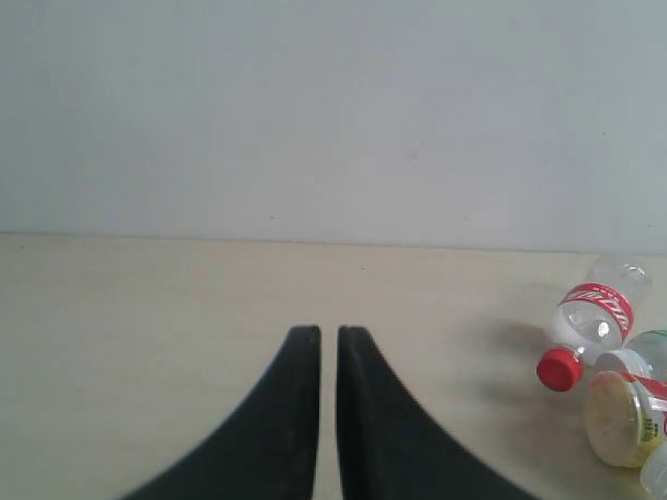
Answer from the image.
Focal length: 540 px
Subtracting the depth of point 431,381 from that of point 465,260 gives 22 cm.
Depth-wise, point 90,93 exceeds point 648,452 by 24 cm.
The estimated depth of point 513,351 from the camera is 52 cm.
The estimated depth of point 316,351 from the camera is 10 cm.
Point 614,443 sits 38 cm from the camera.
